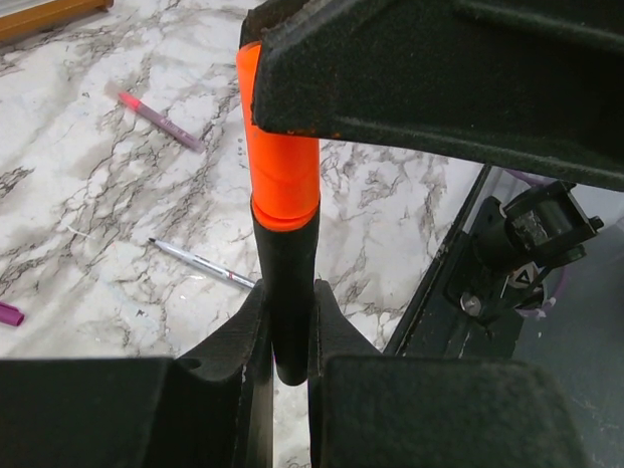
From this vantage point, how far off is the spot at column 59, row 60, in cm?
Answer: It's roughly 42.2 cm from the lens.
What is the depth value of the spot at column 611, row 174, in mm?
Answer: About 76 mm.
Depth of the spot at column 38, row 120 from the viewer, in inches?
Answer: The spot at column 38, row 120 sits about 15.2 in away.
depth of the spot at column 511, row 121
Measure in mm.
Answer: Somewhere near 76 mm.
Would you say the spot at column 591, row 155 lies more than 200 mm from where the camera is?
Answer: no
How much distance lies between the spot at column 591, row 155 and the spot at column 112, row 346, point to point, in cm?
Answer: They're about 35.3 cm apart.
